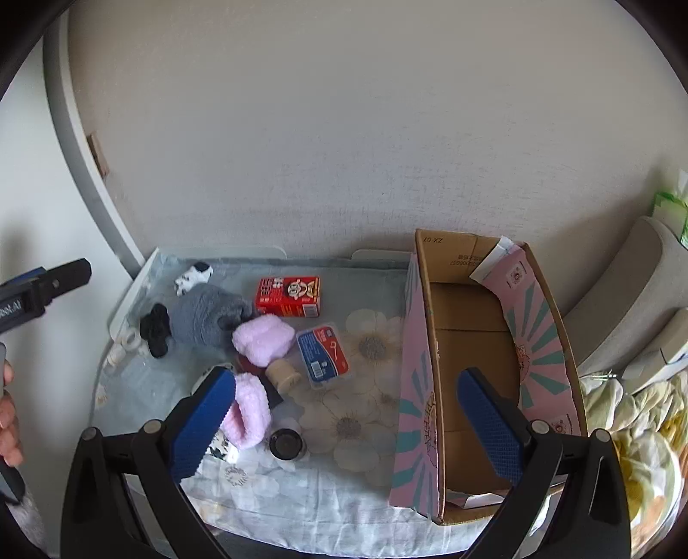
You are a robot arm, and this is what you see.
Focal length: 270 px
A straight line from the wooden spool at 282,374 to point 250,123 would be 29.1 cm long.
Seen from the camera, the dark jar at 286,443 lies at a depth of 24.2 cm.
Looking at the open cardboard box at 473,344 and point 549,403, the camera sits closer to point 549,403.
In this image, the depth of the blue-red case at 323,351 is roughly 30.3 cm.
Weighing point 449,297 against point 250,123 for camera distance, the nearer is point 250,123.
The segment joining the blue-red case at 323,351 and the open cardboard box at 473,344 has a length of 20.2 cm.
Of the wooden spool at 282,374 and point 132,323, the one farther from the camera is point 132,323.
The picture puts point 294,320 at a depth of 35.6 cm.
